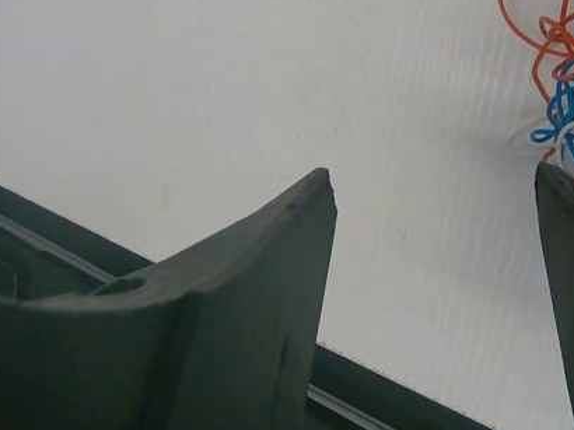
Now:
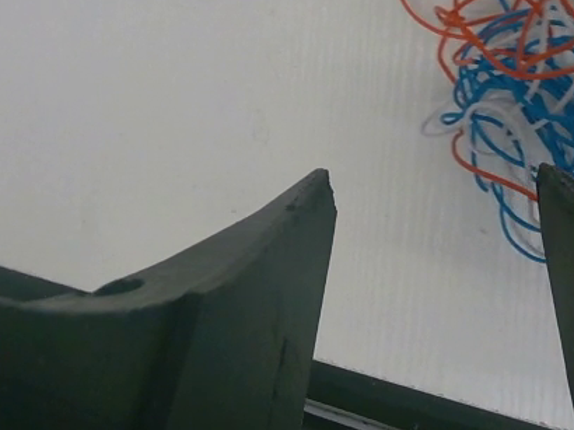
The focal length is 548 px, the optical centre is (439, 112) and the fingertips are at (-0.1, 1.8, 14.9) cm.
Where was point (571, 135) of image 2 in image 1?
out of view
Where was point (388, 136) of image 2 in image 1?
[472, 147]
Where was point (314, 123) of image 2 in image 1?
[396, 126]
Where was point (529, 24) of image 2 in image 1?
out of view
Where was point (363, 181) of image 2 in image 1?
[439, 191]
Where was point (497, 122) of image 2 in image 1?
out of view
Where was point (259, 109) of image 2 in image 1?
[343, 106]
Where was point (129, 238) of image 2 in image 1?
[205, 217]
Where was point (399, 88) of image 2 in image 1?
[489, 100]
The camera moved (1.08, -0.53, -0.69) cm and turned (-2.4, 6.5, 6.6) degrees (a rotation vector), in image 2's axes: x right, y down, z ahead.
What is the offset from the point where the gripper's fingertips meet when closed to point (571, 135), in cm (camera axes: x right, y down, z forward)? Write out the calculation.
Same point in image 1: out of view, so can't triangulate
Estimated depth ~ 21.7 cm
Right of the camera = (x - centre x) * depth / focal length = (571 - 439) * 21.7 / 548 = 5.2 cm
Down from the camera = (y - centre y) * depth / focal length = (135 - 112) * 21.7 / 548 = 0.9 cm
From the fingertips = (right, down, depth) - fingertips = (5.2, 0.9, 21.7) - (-0.1, 1.8, 14.9) = (5.3, -0.9, 6.8) cm
Between the fingers? no
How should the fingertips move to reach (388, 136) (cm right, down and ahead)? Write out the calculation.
Same point in image 1: (472, 147)
Lens distortion: small
With the camera's turn undone = (472, 147) rotated by (2.4, -6.5, -6.6) degrees = (412, 124)
Disparity in x = 412 - 388 = 24 px
Pixels from centre = 412 - 439 = -27 px
Depth = (focal length * move right - pixels from centre * move ahead) / disparity = (548 * 1.08 - (-27) * (-0.69)) / 24 = (591.84 - 18.63) / 24 = 573.21 / 24 = 23.9 cm
Right of the camera = (x - centre x) * depth / focal length = (388 - 439) * 23.9 / 548 = -2.2 cm
Down from the camera = (y - centre y) * depth / focal length = (136 - 112) * 23.9 / 548 = 1.0 cm
From the fingertips = (right, down, depth) - fingertips = (-2.2, 1.0, 23.9) - (-0.1, 1.8, 14.9) = (-2.1, -0.8, 9.0) cm
Between the fingers? no
